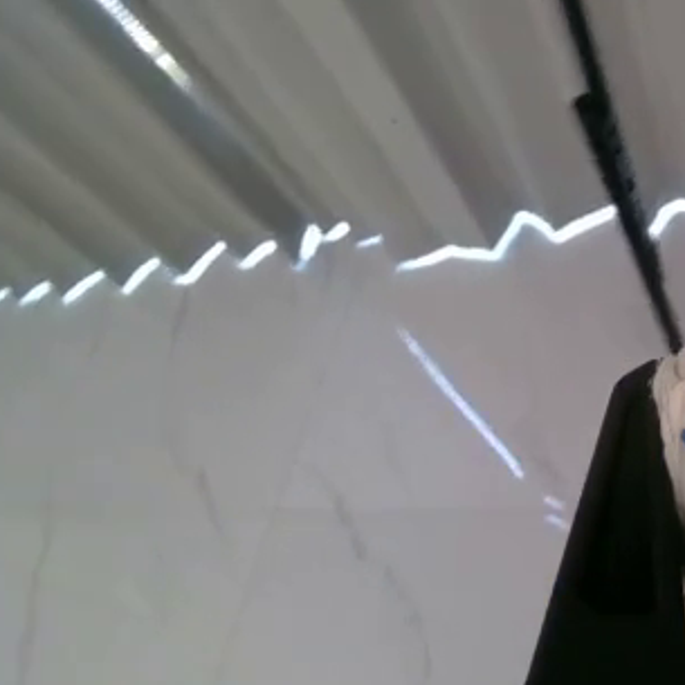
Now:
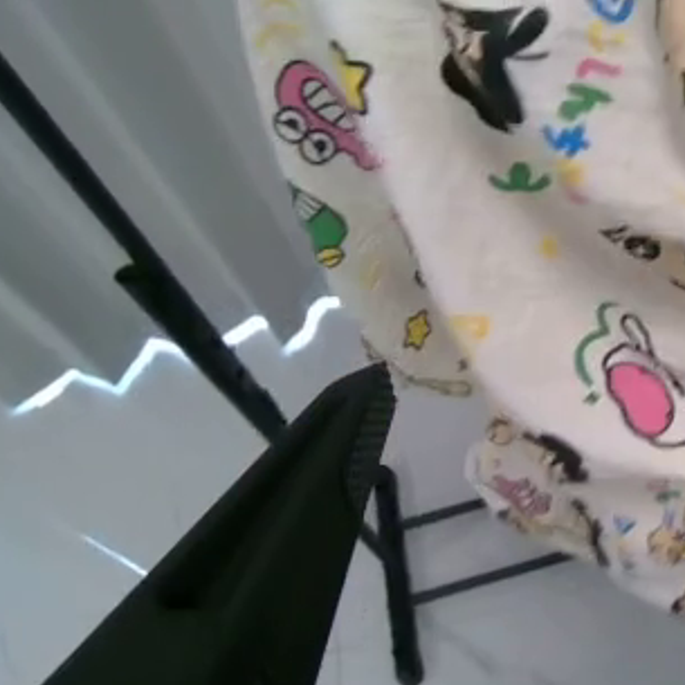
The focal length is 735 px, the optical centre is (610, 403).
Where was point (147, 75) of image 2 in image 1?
out of view
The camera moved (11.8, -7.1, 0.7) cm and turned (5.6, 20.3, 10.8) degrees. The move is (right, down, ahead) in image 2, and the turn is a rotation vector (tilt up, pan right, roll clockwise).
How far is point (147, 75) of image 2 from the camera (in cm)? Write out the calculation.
Same point in image 1: out of view, so can't triangulate
Estimated depth: about 100.2 cm
